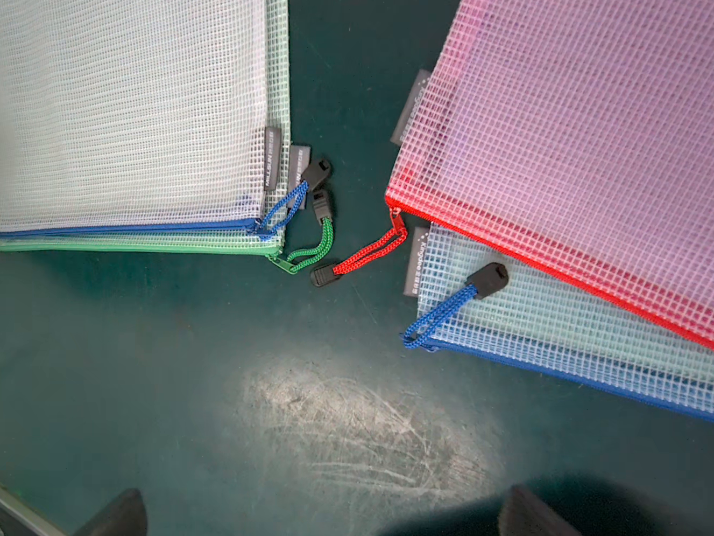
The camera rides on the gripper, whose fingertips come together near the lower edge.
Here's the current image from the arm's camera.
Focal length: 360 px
Question: how far is the hand from the pink red-zip bag at pixel (630,154) at the finger tips
Give it in metres. Number only.
Answer: 0.190

